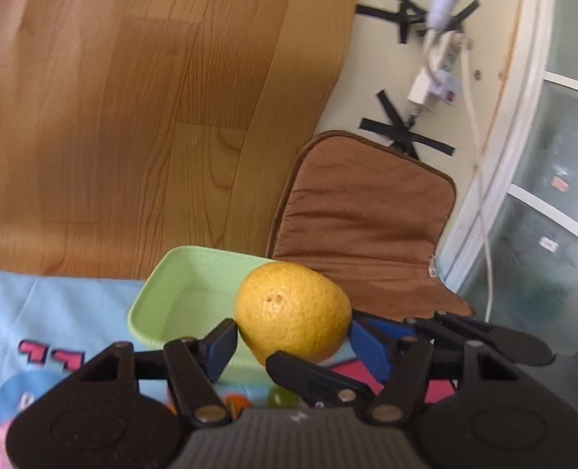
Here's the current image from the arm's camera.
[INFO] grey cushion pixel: Not in view
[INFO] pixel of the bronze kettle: No bronze kettle visible
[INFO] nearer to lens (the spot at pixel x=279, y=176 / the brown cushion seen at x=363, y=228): The spot at pixel x=279, y=176
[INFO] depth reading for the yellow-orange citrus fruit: 13 cm
